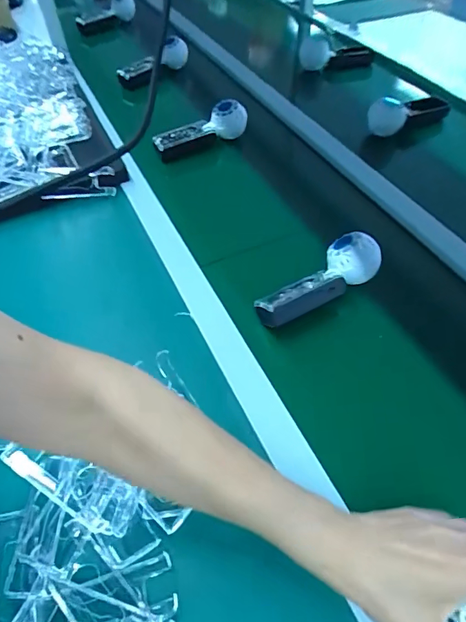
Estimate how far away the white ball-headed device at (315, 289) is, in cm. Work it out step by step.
Edges: (259, 319), (379, 244)
True size ≈ 16.7 cm
Apparent size = √((379 − 259)² + (319 − 244)²) = 142 px
Focal length ≈ 420 px
Depth = focal length × true size ÷ apparent size = 420 × 16.7 ÷ 142 = 49.4 cm
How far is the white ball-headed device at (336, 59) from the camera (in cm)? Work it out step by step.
Edges: (298, 54), (373, 54)
True size ≈ 16.2 cm
Apparent size = 373 − 298 = 75 px
Depth = focal length × true size ÷ apparent size = 420 × 16.2 ÷ 75 = 90.7 cm
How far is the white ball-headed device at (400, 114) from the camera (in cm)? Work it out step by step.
Edges: (368, 128), (448, 105)
True size ≈ 14.9 cm
Apparent size = √((448 − 368)² + (128 − 105)²) = 83 px
Depth = focal length × true size ÷ apparent size = 420 × 14.9 ÷ 83 = 75.4 cm
